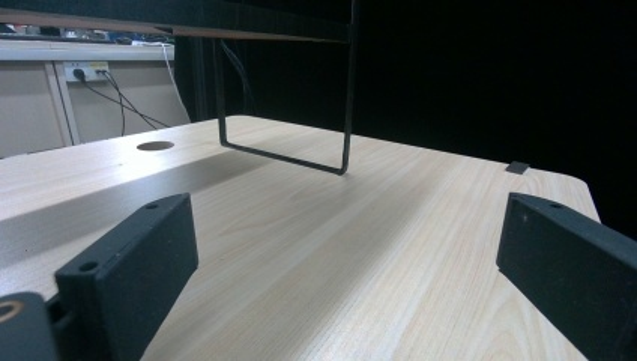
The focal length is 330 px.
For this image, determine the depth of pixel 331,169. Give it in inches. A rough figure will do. Approximately 16 in.
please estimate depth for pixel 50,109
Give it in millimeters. Pixel 50,109 sits about 1331 mm away.
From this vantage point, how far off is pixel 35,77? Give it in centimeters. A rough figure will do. Roughly 127 cm from the viewpoint.
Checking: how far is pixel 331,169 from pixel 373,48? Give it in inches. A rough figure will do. ~30 in
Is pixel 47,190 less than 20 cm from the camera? No.
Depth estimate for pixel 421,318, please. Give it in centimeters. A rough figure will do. Pixel 421,318 sits about 19 cm away.
